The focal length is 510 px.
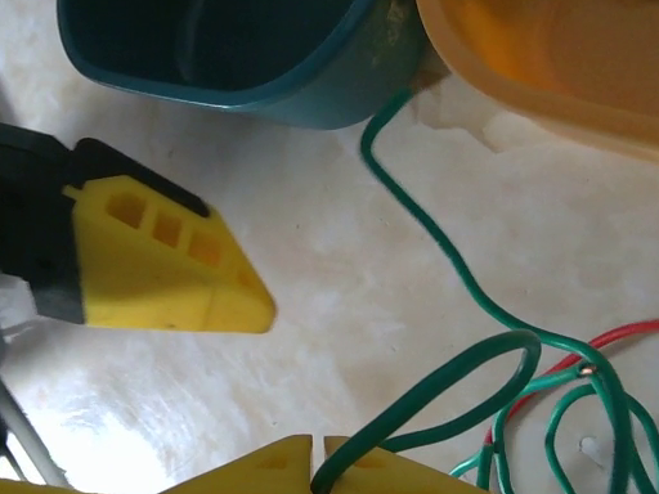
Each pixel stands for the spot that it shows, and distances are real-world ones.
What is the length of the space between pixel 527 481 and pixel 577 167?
10.6 cm

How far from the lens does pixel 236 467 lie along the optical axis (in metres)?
0.075

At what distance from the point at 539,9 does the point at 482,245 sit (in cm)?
8.2

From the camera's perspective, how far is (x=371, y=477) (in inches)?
2.84

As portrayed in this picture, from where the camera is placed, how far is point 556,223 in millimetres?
173

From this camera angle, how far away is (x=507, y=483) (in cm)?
16.9

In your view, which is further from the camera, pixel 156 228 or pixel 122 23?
pixel 122 23

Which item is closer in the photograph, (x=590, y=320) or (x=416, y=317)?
(x=590, y=320)

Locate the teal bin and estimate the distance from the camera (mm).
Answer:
(225, 35), 255 mm

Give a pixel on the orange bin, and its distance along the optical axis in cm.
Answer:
(572, 62), 17.2 cm

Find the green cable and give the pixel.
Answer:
[456, 384]

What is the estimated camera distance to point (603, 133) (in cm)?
11.0

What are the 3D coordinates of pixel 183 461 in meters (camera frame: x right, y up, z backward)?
(-0.072, -0.106, -0.242)

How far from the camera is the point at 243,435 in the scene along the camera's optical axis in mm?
226

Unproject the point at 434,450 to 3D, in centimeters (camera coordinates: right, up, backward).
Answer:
(3.8, -7.5, -18.3)

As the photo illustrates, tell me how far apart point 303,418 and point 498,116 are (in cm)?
14.2

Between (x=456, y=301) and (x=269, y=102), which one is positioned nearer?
(x=269, y=102)

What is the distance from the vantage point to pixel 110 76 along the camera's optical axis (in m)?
0.193

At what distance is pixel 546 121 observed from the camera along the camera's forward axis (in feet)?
0.392

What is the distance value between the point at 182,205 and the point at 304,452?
3.50 inches
